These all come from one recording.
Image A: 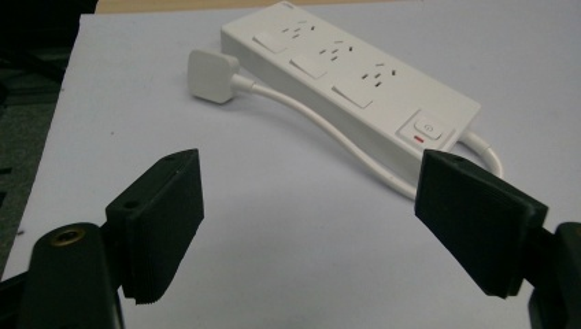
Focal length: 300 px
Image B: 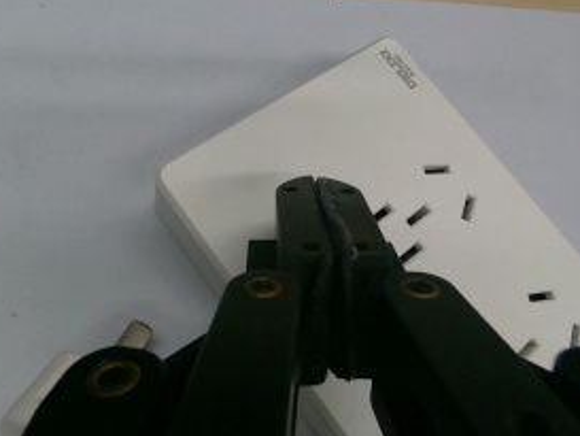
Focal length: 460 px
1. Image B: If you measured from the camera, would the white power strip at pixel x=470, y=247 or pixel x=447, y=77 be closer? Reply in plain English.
The nearer to the camera, of the white power strip at pixel x=470, y=247 and pixel x=447, y=77, is the white power strip at pixel x=470, y=247.
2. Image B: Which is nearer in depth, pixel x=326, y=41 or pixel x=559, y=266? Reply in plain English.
Of pixel x=326, y=41 and pixel x=559, y=266, the camera is closer to pixel x=559, y=266.
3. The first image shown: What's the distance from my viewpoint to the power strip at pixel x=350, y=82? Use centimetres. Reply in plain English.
The power strip at pixel x=350, y=82 has a depth from the camera of 22.9 cm.
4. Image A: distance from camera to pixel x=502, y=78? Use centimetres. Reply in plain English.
Looking through the camera, pixel x=502, y=78 is about 29.0 cm away.
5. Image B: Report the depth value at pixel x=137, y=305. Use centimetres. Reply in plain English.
The camera sees pixel x=137, y=305 at a depth of 12.6 cm.
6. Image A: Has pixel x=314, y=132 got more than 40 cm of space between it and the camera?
no
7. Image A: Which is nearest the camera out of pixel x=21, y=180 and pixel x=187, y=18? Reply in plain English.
Between pixel x=21, y=180 and pixel x=187, y=18, the lens is nearest to pixel x=187, y=18.
